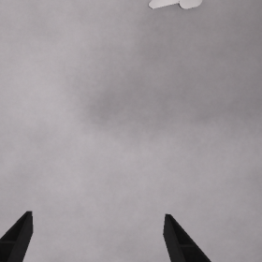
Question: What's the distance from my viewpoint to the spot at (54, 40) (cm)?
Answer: 23.3

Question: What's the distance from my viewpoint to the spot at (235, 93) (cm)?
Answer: 27.5

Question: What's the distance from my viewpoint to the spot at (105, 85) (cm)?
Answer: 25.4

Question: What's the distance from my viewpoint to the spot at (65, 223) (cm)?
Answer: 30.5

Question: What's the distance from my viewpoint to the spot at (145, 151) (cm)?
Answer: 28.5

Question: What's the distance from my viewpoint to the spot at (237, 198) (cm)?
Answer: 32.1

